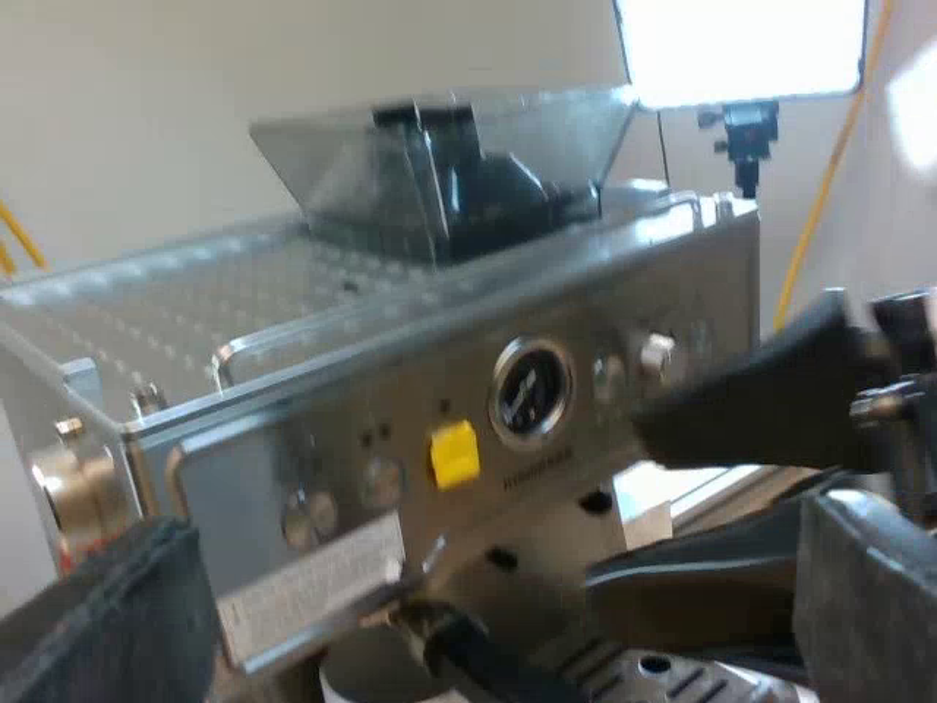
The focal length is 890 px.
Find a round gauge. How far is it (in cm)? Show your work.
Position in the image: (532, 388)
Edge pixels: (521, 448), (540, 340)
Apparent size = √((540 − 521)² + (448 − 340)²) = 110 px
Real size ≈ 4.4 cm
Distance = focal length × real size ÷ apparent size = 890 × 4.4 ÷ 110 = 35.6 cm
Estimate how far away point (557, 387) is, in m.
0.360
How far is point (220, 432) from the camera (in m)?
0.270
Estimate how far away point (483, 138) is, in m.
0.382
